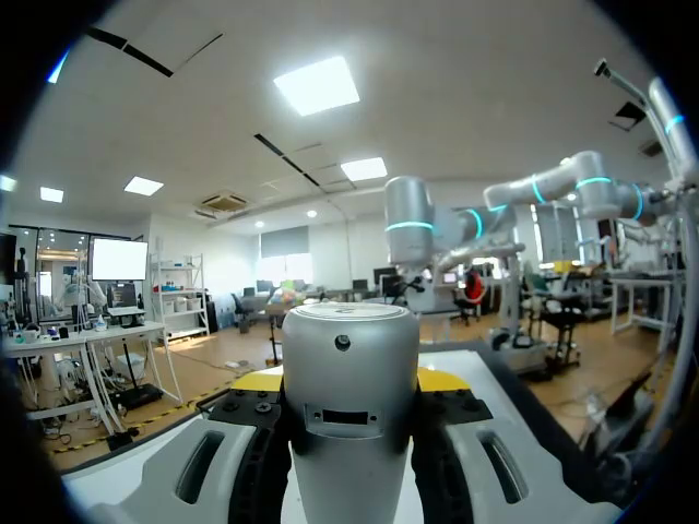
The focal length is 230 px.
Input: Please tell me the depth of the surface at column 326, row 288 as seen from the camera. Tell me briefly.
Output: Around 5.37 metres.
Input: Between the surface at column 205, row 159 and the surface at column 326, row 288, how far is it? Tell me briefly.
Output: That's roughly 3.82 metres.
Input: Any idea how far the surface at column 245, row 323 is from the surface at column 510, row 340? Tell me briefly.
Output: My estimate is 4.89 metres.
Input: Q: distance between the surface at column 464, row 290 and the surface at column 442, row 134? Tell me briefly.
Output: It comes to 2.73 metres.
Input: Give me the range from the camera to the surface at column 464, row 290. Tell me briefly.
Output: Roughly 3.89 metres.
Input: Of the surface at column 205, row 159 and the surface at column 494, row 179, which one is farther from the camera? Tell me briefly.
Output: The surface at column 494, row 179 is further away.
Input: Estimate how far from the lens the surface at column 510, row 340 is. Tell me briefly.
Output: It's about 1.76 metres away.
